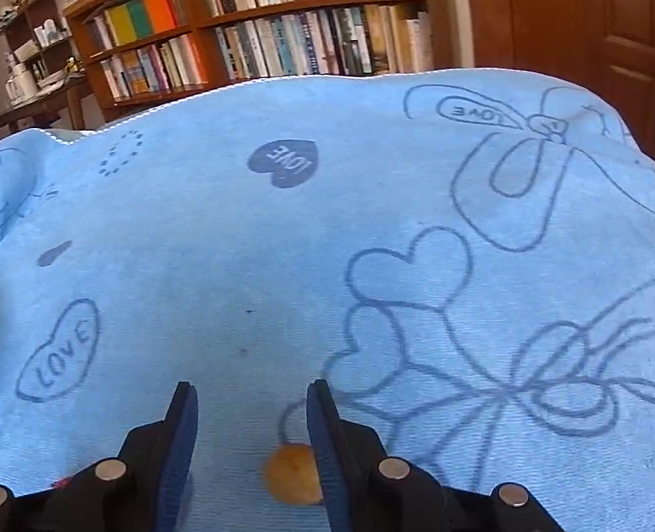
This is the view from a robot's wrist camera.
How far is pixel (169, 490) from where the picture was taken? Its depth is about 7.3 cm.
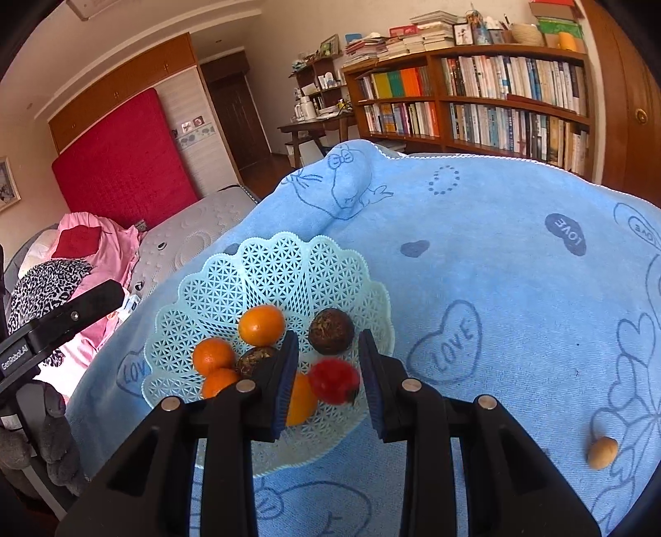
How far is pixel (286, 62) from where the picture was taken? Its depth is about 254.0 cm.
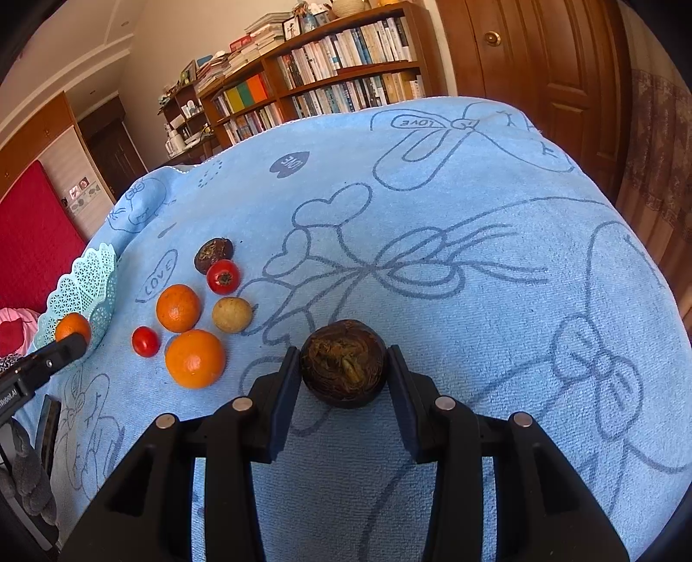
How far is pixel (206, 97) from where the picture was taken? Its depth is about 141.1 cm.
